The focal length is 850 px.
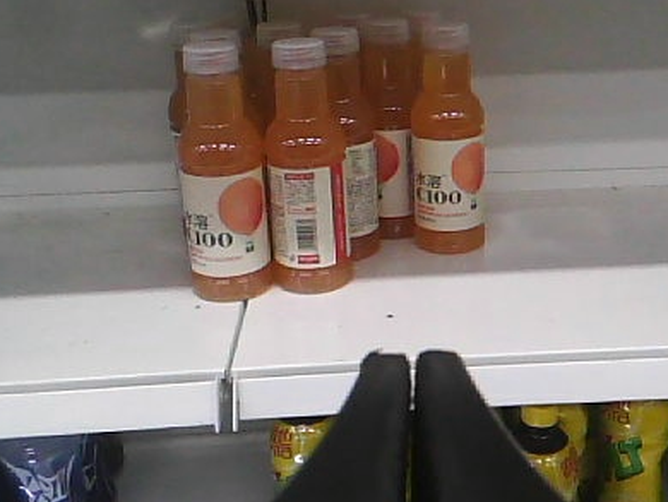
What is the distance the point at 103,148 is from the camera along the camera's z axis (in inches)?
34.52

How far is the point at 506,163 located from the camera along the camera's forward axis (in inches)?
34.65

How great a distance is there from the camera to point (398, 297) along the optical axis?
2.195 ft

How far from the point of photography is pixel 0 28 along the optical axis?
0.833 metres

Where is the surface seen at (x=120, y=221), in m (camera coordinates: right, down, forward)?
(-0.207, -0.029, 0.852)

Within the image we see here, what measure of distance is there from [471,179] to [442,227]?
5.0cm

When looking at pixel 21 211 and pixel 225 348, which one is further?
pixel 21 211

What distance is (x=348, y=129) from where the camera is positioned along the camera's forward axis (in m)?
0.687

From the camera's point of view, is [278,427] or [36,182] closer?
[278,427]

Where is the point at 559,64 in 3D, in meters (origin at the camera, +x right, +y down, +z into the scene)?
(0.227, -0.189, 0.838)

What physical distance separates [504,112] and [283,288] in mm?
323

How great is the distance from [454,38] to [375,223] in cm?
17.4

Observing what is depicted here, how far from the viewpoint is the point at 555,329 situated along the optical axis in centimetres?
61.0

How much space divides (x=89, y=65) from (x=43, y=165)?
0.114 m

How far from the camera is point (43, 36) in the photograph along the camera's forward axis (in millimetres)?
836

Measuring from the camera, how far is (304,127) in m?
0.639

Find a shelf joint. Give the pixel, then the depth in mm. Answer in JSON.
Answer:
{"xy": [225, 376], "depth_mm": 584}

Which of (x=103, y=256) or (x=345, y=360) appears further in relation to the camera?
(x=103, y=256)
